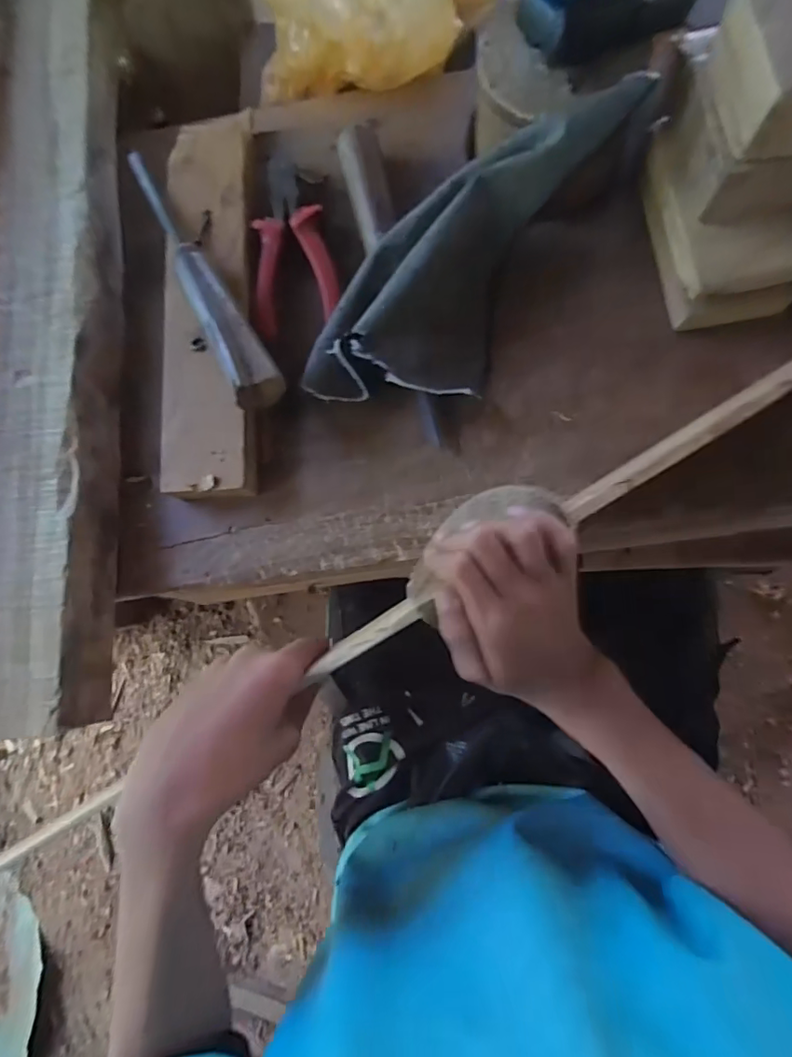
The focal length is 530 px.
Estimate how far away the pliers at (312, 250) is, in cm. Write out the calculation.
Edges: (269, 161), (276, 337)
Physical size across the view ~ 12.7 cm
Size in the image = sqrt((276 - 269)**2 + (337 - 161)**2) = 176 px
Distance = focal length * physical size / size in the image = 530 * 12.7 / 176 = 38.2 cm
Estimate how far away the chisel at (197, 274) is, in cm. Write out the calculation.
Edges: (135, 152), (269, 406)
Physical size across the view ~ 19.2 cm
Size in the image = sqrt((269 - 135)**2 + (406 - 152)**2) = 287 px
Distance = focal length * physical size / size in the image = 530 * 19.2 / 287 = 35.5 cm
